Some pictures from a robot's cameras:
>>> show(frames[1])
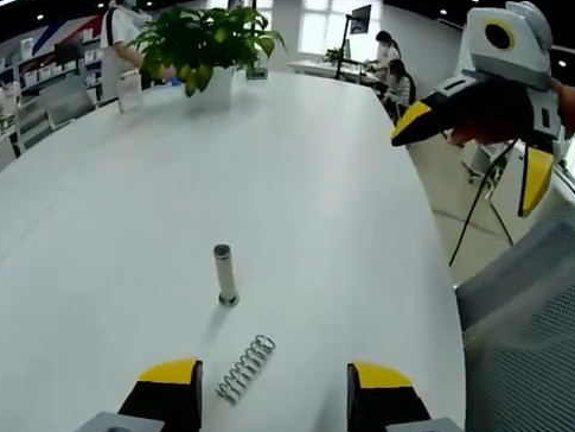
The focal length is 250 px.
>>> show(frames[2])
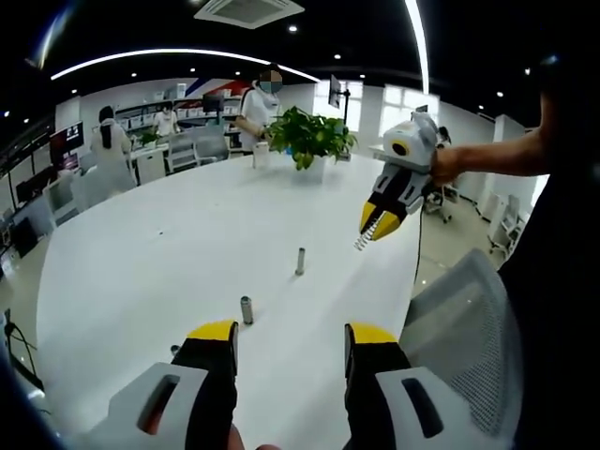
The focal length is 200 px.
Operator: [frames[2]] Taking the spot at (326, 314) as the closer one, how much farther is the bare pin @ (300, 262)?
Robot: 60 mm.
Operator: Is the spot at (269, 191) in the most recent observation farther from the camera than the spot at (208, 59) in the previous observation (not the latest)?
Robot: Yes.
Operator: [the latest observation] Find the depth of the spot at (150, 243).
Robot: 417 mm.
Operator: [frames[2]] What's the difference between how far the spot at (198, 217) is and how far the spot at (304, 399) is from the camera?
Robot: 361 mm.
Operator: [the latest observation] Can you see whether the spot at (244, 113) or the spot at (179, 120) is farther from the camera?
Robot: The spot at (179, 120).
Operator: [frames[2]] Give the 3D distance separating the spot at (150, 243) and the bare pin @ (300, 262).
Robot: 390 mm.
